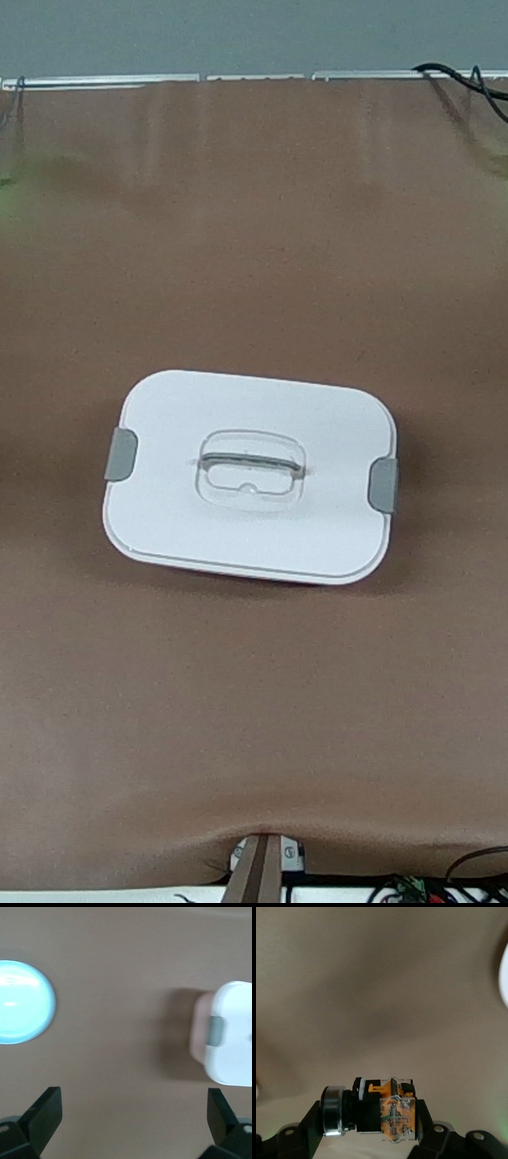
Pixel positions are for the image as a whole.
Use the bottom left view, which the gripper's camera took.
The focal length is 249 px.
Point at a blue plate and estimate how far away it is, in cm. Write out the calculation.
Position in the image: (6, 1002)
Edge pixels: (6, 960), (6, 1044)
Size in the image = 1044 - 960 = 84 px
Real size ~ 18.6 cm
Distance = focal length * real size / size in the image = 249 * 18.6 / 84 = 55.1 cm
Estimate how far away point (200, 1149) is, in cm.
72.1
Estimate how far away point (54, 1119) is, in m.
0.142
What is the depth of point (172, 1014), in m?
0.675
